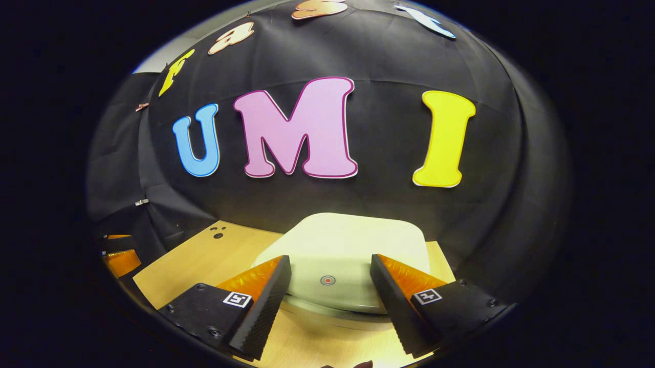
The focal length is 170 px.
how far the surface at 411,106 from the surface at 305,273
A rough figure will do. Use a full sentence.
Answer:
The straight-line distance between the surface at 411,106 and the surface at 305,273 is 42 centimetres.
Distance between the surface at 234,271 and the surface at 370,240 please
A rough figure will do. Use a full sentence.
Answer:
The real-world distance between the surface at 234,271 and the surface at 370,240 is approximately 53 centimetres.
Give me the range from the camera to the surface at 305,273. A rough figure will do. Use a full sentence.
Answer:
From the lens, the surface at 305,273 is about 15 centimetres away.
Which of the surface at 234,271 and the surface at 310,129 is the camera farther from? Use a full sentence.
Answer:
Of the surface at 234,271 and the surface at 310,129, the more distant from the viewpoint is the surface at 234,271.
